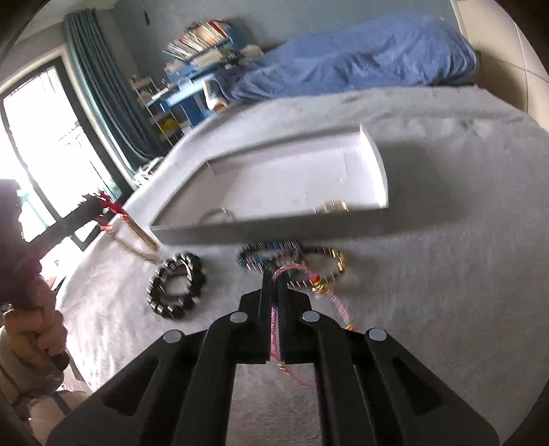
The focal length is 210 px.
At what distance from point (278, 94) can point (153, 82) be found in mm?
1760

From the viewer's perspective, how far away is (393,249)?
156 millimetres

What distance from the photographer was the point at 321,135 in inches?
11.77

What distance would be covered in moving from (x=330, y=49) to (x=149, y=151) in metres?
1.84

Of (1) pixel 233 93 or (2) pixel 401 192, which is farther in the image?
(1) pixel 233 93

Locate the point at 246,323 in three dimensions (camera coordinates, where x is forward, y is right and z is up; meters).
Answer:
(0.075, -0.010, -0.038)

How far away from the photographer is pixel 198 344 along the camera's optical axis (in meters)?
0.07

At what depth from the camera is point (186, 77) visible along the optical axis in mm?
1237

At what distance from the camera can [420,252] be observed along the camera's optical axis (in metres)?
0.14

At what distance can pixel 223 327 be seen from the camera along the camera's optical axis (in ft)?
0.24

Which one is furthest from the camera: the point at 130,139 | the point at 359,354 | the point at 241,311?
the point at 130,139

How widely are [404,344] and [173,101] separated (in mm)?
1951

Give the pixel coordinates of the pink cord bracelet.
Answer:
[274, 319]

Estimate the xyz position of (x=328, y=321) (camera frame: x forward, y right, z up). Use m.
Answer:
(0.076, 0.022, -0.039)

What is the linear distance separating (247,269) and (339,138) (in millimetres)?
234

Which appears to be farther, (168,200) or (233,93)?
(233,93)

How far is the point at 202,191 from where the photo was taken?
0.36 m

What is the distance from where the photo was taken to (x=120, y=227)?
40.6 cm
